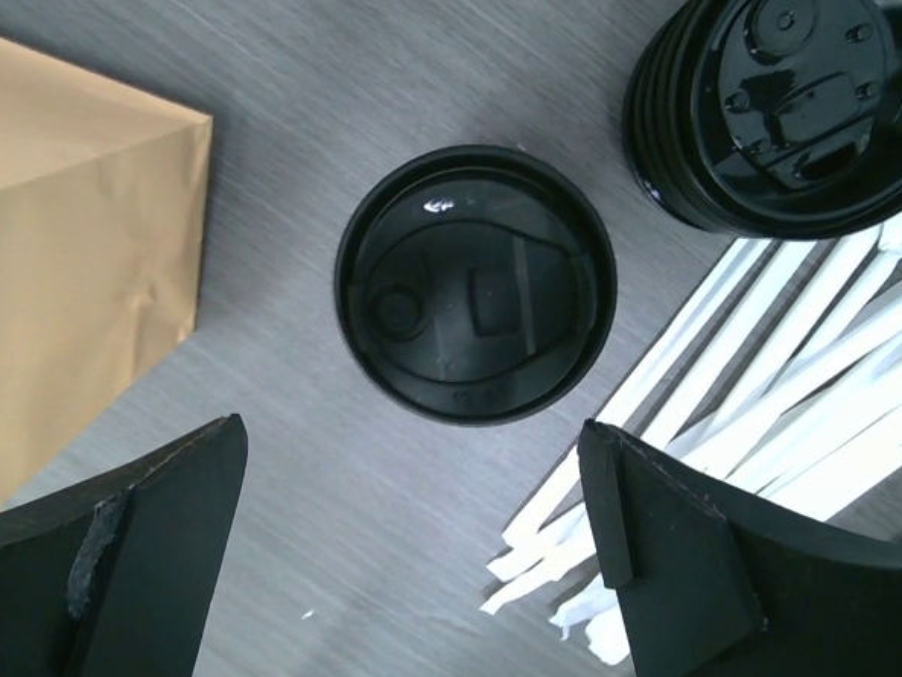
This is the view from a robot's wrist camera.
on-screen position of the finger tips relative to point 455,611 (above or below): above
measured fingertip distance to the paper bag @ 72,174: 13.5 cm
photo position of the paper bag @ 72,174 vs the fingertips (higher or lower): higher
